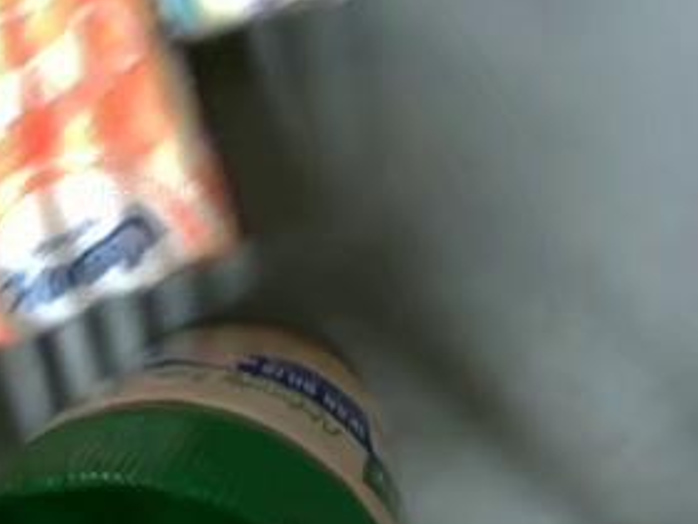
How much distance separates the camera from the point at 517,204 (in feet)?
0.540

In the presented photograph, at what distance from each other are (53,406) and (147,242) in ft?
0.176

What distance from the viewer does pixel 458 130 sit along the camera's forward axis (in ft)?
0.530

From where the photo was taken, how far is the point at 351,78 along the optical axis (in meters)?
0.158

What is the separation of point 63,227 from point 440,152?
0.242 feet

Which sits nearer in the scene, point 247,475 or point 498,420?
point 247,475

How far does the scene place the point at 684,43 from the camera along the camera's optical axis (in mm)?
162

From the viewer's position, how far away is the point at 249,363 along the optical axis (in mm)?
137

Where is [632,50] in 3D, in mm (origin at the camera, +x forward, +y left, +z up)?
(161, -52, 39)

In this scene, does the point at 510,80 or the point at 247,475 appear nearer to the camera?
the point at 247,475

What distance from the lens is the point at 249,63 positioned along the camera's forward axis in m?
0.156

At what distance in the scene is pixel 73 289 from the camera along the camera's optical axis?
0.436 ft

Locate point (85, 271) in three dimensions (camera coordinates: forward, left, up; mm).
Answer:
(133, 45, -2)

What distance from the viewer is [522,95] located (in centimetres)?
16.1

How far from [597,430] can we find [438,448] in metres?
0.032

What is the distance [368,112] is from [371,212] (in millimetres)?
19

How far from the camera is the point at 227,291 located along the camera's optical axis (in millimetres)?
163

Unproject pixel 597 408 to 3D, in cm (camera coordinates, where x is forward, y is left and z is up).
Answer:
(17.1, -4.9, -3.0)

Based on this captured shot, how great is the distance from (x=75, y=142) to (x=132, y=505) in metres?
0.067

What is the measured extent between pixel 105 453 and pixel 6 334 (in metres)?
0.052
